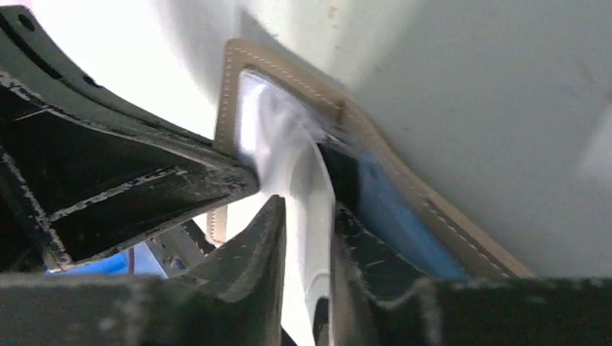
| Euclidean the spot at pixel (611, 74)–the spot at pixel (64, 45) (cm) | 50 |
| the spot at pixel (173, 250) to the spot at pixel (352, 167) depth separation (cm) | 25 |
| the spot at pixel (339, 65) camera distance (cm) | 13 |
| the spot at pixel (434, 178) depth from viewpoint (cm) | 11 |
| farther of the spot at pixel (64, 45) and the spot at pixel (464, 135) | spot at pixel (64, 45) |
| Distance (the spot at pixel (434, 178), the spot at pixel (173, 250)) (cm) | 31 |
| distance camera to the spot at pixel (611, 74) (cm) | 7 |
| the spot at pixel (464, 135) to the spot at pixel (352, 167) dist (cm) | 4 |
